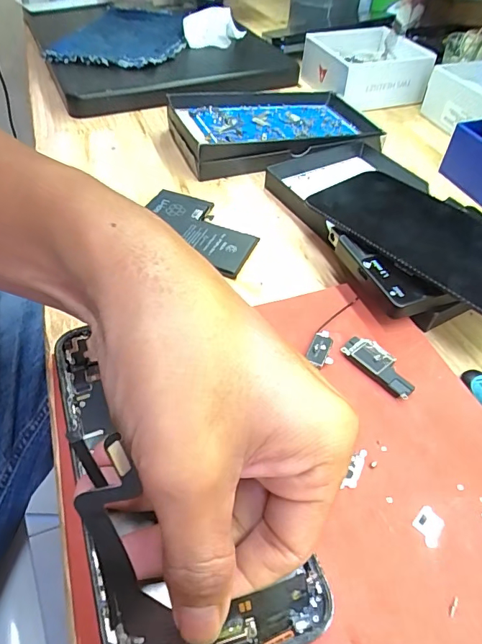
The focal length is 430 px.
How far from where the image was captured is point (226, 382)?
120mm

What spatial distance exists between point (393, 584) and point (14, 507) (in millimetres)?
355

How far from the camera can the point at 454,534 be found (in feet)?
0.562

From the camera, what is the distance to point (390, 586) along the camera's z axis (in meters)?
0.159

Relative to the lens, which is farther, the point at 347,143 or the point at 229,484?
the point at 347,143

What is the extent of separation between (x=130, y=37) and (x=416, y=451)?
533mm

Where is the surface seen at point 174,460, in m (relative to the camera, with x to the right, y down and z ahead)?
(-0.017, 0.036, 0.111)

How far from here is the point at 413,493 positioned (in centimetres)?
18.2

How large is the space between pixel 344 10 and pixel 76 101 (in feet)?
1.169

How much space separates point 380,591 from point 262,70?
1.520 feet

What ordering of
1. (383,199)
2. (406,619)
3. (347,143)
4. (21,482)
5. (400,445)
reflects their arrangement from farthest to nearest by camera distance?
1. (21,482)
2. (347,143)
3. (383,199)
4. (400,445)
5. (406,619)

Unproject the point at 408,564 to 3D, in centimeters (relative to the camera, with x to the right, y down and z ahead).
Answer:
(6.5, 9.3, 16.4)

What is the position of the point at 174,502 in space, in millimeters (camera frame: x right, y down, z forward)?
(-18, 48, 114)

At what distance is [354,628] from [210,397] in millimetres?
105

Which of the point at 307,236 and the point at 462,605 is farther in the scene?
the point at 307,236

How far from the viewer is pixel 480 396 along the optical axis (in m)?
0.211

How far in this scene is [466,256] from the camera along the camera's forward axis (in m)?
0.237

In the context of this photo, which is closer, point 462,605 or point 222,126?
point 462,605

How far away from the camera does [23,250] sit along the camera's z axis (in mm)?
154

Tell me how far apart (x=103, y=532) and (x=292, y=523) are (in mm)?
60

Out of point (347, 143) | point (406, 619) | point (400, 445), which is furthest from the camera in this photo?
point (347, 143)

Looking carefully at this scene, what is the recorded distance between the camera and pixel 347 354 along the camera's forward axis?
22.6 centimetres

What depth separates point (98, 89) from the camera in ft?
1.358
